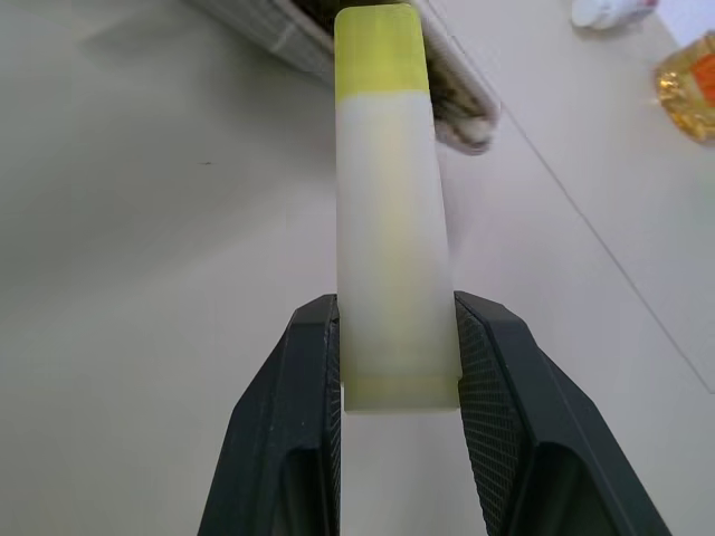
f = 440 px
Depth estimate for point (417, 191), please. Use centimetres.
9.7 cm

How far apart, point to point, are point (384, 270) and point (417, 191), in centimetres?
2.0 cm

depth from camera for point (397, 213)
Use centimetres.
9.5 cm

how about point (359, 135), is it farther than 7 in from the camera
no

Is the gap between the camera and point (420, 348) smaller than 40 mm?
no

